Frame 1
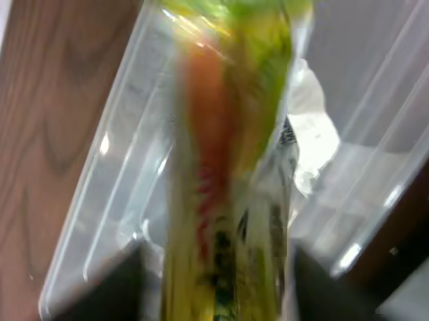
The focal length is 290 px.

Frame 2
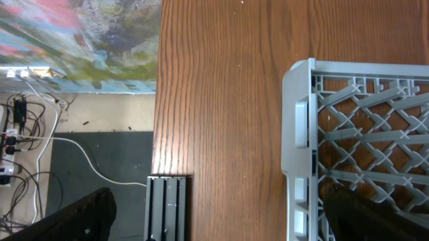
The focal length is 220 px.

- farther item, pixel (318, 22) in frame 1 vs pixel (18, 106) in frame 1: Pixel (18, 106) in frame 1.
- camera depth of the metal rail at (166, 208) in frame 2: 32.0 cm.
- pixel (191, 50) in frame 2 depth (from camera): 37.9 cm.
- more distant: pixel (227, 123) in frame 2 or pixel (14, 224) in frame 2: Pixel (14, 224) in frame 2.
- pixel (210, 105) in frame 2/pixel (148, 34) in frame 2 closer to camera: Pixel (210, 105) in frame 2.
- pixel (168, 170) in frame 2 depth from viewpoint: 34.4 cm.
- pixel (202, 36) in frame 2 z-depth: 38.3 cm.
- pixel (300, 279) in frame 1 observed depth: 8.8 cm.
